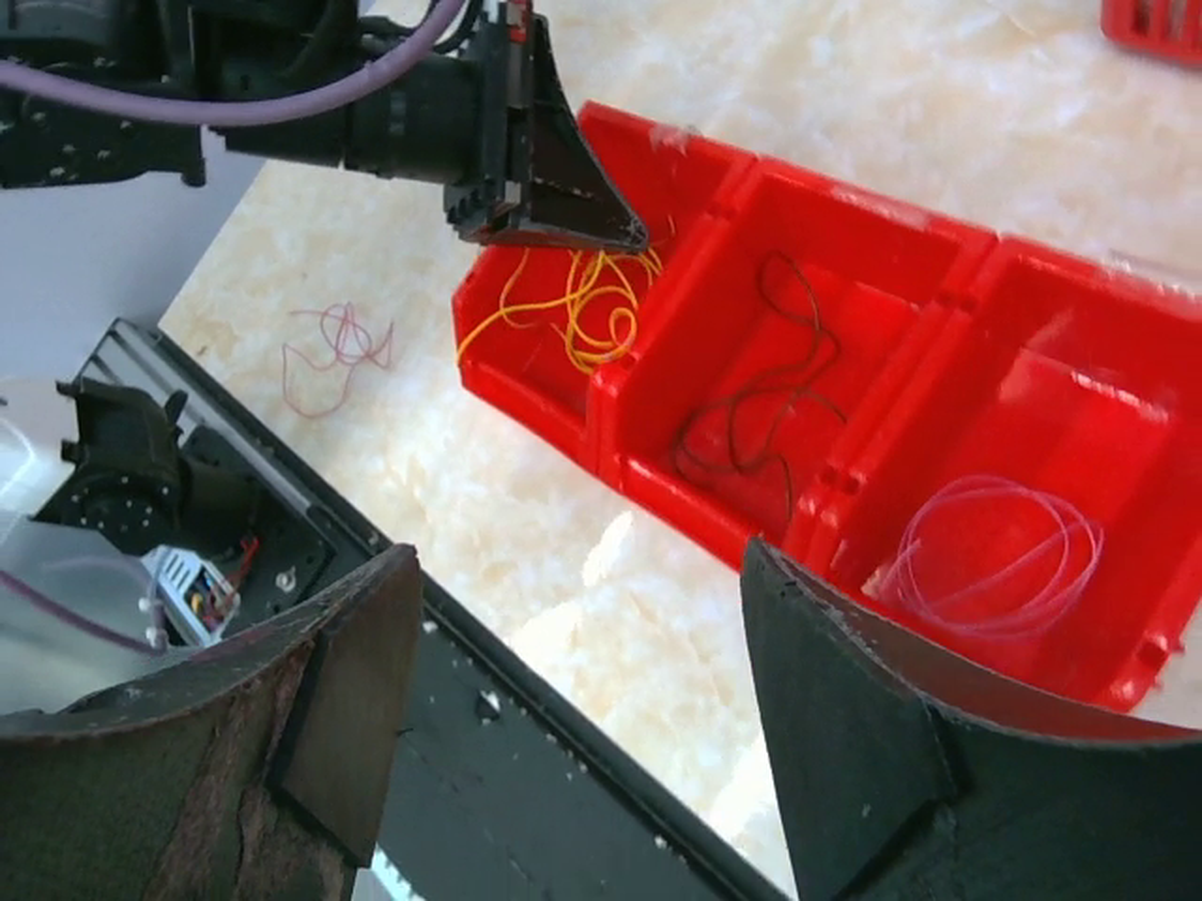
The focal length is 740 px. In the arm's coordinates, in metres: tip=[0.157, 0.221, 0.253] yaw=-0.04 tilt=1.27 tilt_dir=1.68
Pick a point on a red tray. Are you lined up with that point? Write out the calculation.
Red tray: pixel (1033, 366)
Where the gripper would land if lowered vertically: (799, 663)
Gap right in the picture ~ 0.124 m
Gap up in the picture ~ 0.132 m
Picture right, in the arm's axes = (cos(yaw), sin(yaw)) = (cos(-0.04), sin(-0.04)) = (0.999, -0.040)
Picture up, in the arm's axes = (-sin(yaw), cos(yaw)) = (0.040, 0.999)
Move = gap right * picture right + gap up * picture up = 0.124 * (0.999, -0.040) + 0.132 * (0.040, 0.999) = (0.129, 0.127) m
Target = tip + move = (0.157, 0.221) + (0.129, 0.127) = (0.286, 0.348) m
Distance to move = sqrt(0.129**2 + 0.127**2) = 0.181 m
Lined up (within 0.02 m)? 0.181 >= 0.02, so no
